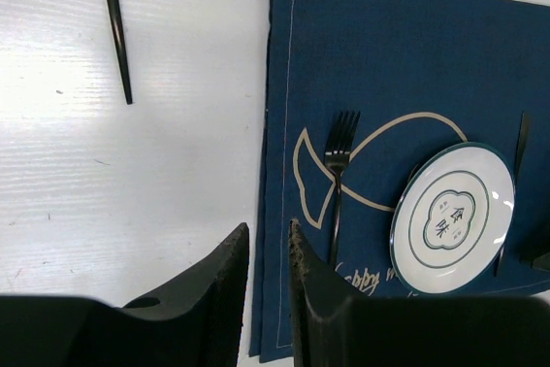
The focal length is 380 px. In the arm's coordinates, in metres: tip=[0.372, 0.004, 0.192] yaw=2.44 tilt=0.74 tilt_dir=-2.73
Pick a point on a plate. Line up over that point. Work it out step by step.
Plate: at (453, 215)
Going straight down, the gripper lands at: (192, 160)
Error right in the picture ≈ 0.289 m
Error up in the picture ≈ -0.078 m
Picture right, in the arm's axes = (cos(yaw), sin(yaw)) = (cos(2.44), sin(2.44)) = (-0.764, 0.645)
Picture up, in the arm's axes = (-sin(yaw), cos(yaw)) = (-0.645, -0.764)
Move = error right × picture right + error up × picture up = 0.289 × (-0.764, 0.645) + (-0.078) × (-0.645, -0.764) = (-0.170, 0.246) m
Goal = tip + move = (0.372, 0.004) + (-0.170, 0.246) = (0.202, 0.250) m
Length of the move = √((-0.170)² + 0.246²) = 0.299 m
Lined up before the move (within 0.02 m)? 0.299 ≥ 0.02, so no
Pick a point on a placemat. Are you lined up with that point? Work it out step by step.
Placemat: at (440, 66)
Going straight down, the gripper lands at: (192, 160)
Error right in the picture ≈ 0.243 m
Error up in the picture ≈ 0.082 m
Picture right, in the arm's axes = (cos(yaw), sin(yaw)) = (cos(2.44), sin(2.44)) = (-0.764, 0.645)
Picture up, in the arm's axes = (-sin(yaw), cos(yaw)) = (-0.645, -0.764)
Move = error right × picture right + error up × picture up = 0.243 × (-0.764, 0.645) + 0.082 × (-0.645, -0.764) = (-0.239, 0.094) m
Goal = tip + move = (0.372, 0.004) + (-0.239, 0.094) = (0.133, 0.098) m
Length of the move = √((-0.239)² + 0.094²) = 0.257 m
Lined up (within 0.02 m)? 0.257 ≥ 0.02, so no
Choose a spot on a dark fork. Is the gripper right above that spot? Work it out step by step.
Dark fork: at (343, 130)
Going straight down, the gripper lands at: (192, 160)
Error right in the picture ≈ 0.138 m
Error up in the picture ≈ 0.021 m
Picture right, in the arm's axes = (cos(yaw), sin(yaw)) = (cos(2.44), sin(2.44)) = (-0.764, 0.645)
Picture up, in the arm's axes = (-sin(yaw), cos(yaw)) = (-0.645, -0.764)
Move = error right × picture right + error up × picture up = 0.138 × (-0.764, 0.645) + 0.021 × (-0.645, -0.764) = (-0.119, 0.073) m
Goal = tip + move = (0.372, 0.004) + (-0.119, 0.073) = (0.253, 0.077) m
Length of the move = √((-0.119)² + 0.073²) = 0.140 m
Lined up (within 0.02 m)? 0.140 ≥ 0.02, so no
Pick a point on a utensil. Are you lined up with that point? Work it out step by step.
Utensil: at (522, 139)
Going straight down, the gripper lands at: (192, 160)
Error right in the picture ≈ 0.382 m
Error up in the picture ≈ 0.006 m
Picture right, in the arm's axes = (cos(yaw), sin(yaw)) = (cos(2.44), sin(2.44)) = (-0.764, 0.645)
Picture up, in the arm's axes = (-sin(yaw), cos(yaw)) = (-0.645, -0.764)
Move = error right × picture right + error up × picture up = 0.382 × (-0.764, 0.645) + 0.006 × (-0.645, -0.764) = (-0.296, 0.242) m
Goal = tip + move = (0.372, 0.004) + (-0.296, 0.242) = (0.076, 0.246) m
Length of the move = √((-0.296)² + 0.242²) = 0.382 m
Lined up (within 0.02 m)? 0.382 ≥ 0.02, so no
